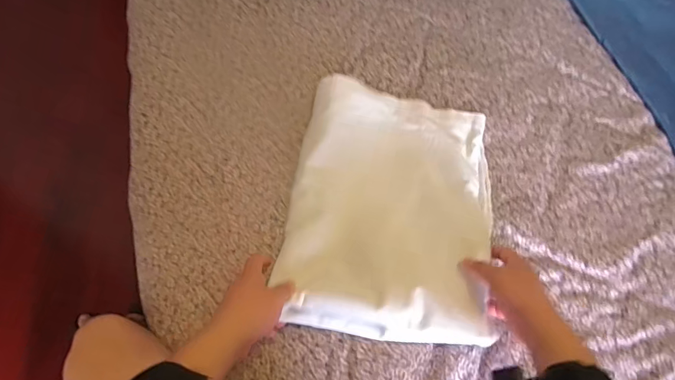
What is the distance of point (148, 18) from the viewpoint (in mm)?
735

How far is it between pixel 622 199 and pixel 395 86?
15.10 inches

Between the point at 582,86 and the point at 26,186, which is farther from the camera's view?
the point at 26,186

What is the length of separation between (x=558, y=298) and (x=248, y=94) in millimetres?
536

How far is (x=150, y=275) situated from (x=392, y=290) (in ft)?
1.07

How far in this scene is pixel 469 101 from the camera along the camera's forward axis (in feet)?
2.27

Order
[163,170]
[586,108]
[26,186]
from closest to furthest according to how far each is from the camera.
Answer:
[163,170] → [586,108] → [26,186]

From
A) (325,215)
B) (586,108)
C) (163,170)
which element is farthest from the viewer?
(586,108)

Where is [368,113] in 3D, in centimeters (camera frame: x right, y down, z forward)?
(4.6, -11.4, 63.9)

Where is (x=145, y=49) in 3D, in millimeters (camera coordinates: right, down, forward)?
(-318, -232, 707)

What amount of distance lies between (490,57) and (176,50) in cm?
53.1

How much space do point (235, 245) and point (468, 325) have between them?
0.31m

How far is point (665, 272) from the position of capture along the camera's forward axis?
23.01 inches

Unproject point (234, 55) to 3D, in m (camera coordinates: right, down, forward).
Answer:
(-0.169, -0.221, 0.701)

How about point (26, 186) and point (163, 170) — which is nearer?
point (163, 170)

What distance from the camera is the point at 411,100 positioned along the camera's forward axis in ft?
2.23

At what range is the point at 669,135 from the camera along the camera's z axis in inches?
27.11

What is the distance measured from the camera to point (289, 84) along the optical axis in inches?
27.09

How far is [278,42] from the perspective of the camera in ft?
2.35

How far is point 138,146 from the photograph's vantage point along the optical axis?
649mm

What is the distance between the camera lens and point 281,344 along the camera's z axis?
1.714 ft

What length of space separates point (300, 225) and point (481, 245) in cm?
23.4
